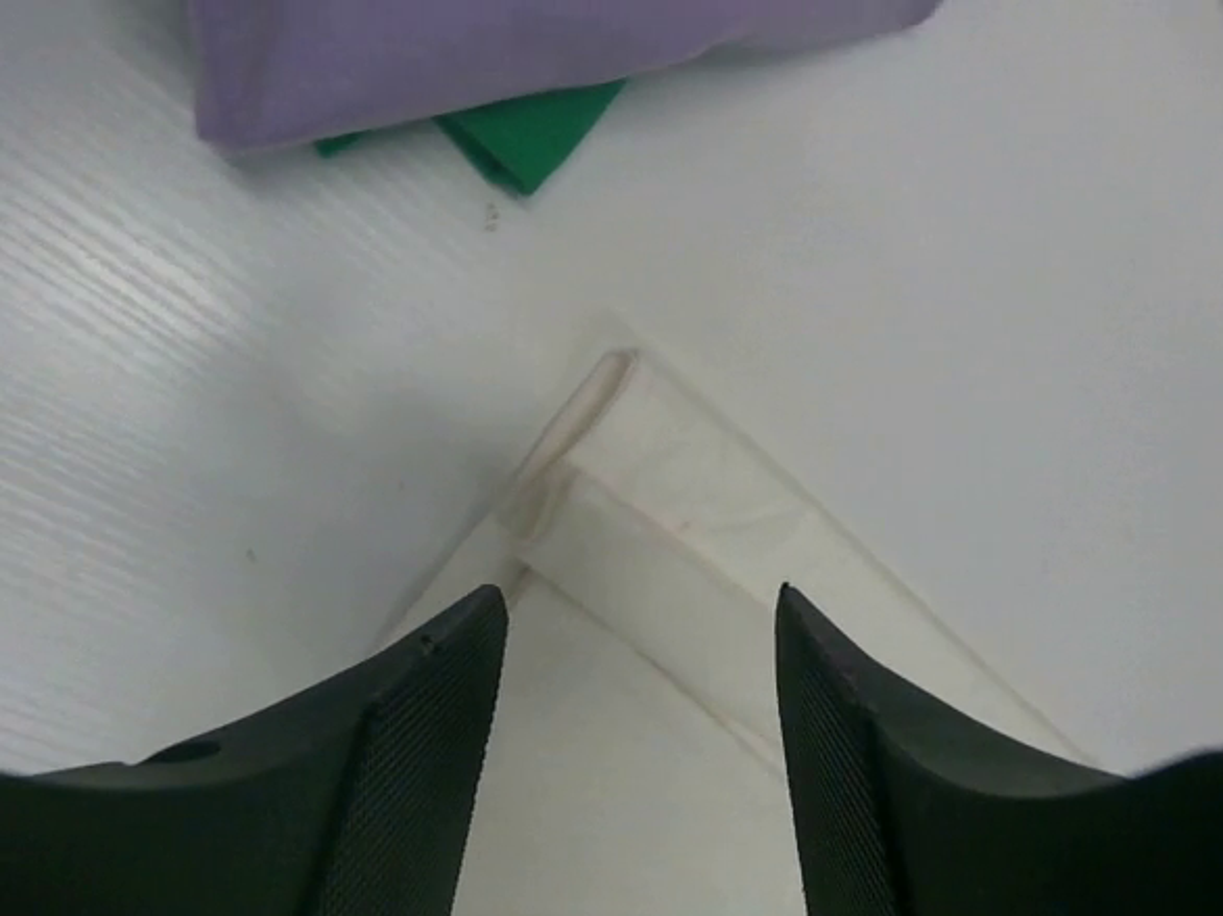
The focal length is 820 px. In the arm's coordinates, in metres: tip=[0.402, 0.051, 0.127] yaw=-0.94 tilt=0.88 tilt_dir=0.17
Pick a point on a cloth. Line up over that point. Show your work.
Cloth: at (295, 71)
Spot straight below the gripper: (478, 524)
Offset right in the picture ≈ -0.048 m
Offset up in the picture ≈ 0.103 m
Picture right, in the arm's axes = (cos(yaw), sin(yaw)) = (cos(-0.94), sin(-0.94)) = (0.590, -0.808)
Picture up, in the arm's axes = (-sin(yaw), cos(yaw)) = (0.808, 0.590)
Move = offset right × picture right + offset up × picture up = -0.048 × (0.590, -0.808) + 0.103 × (0.808, 0.590) = (0.055, 0.100) m
New position = tip + move = (0.402, 0.051) + (0.055, 0.100) = (0.457, 0.151) m
Distance to move = √(0.055² + 0.100²) = 0.114 m
Lined up to begin with (within 0.02 m)? 0.114 ≥ 0.02, so no
